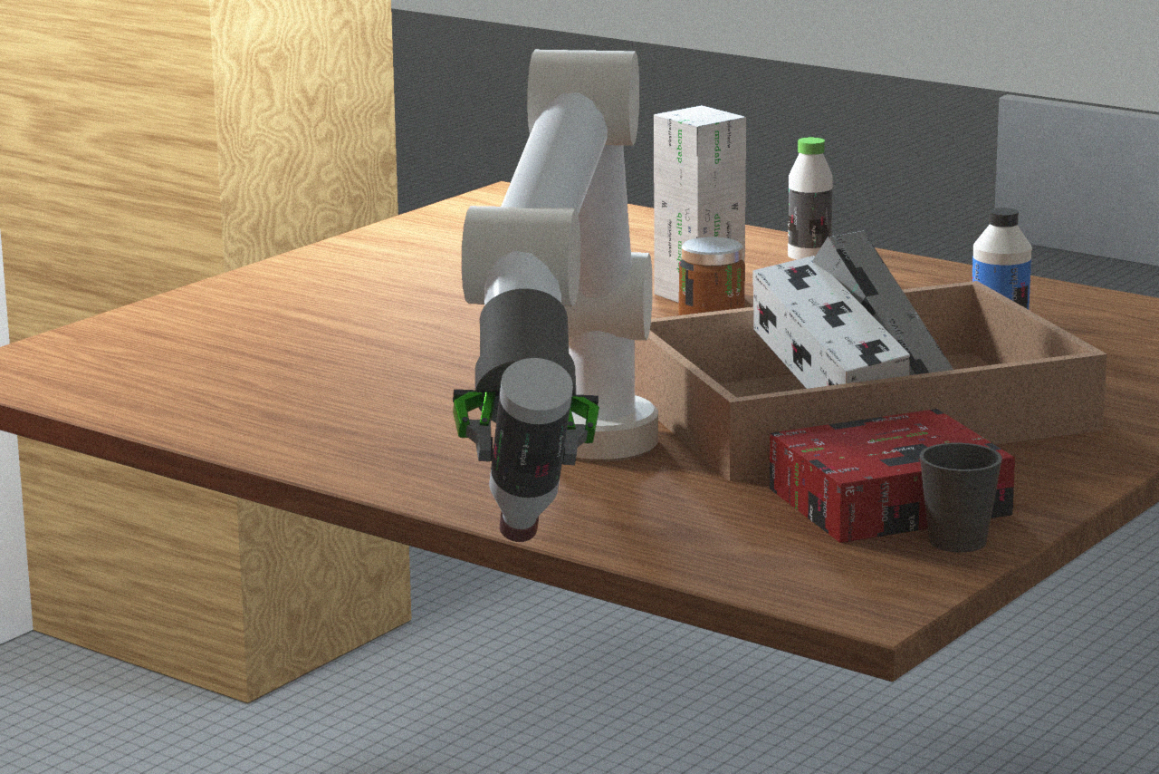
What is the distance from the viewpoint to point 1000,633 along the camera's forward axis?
4.065m

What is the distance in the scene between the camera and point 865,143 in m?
7.049

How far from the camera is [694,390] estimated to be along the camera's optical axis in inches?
97.49

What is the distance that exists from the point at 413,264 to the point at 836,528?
0.953 metres

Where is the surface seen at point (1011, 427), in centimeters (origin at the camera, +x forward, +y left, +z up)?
(250.4, -40.1, -3.7)

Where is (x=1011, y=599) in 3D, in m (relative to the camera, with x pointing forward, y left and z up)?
(2.227, -0.357, -0.175)

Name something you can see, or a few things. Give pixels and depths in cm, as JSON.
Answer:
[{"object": "box", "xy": [870, 472], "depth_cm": 228.4}, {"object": "bottle", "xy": [1004, 257], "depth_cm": 280.7}]

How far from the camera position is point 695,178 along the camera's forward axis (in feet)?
9.436

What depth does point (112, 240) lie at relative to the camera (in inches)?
148.39

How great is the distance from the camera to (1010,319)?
8.754 feet

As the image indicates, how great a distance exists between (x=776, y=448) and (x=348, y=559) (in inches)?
66.86

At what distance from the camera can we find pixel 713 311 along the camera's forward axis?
2.759 m

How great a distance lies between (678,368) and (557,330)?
419 mm

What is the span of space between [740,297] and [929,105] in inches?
189.49

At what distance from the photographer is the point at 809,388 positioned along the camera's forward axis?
2.431 metres

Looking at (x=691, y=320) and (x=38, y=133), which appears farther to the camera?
(x=38, y=133)

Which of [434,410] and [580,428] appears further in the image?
[434,410]

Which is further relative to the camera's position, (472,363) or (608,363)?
(472,363)
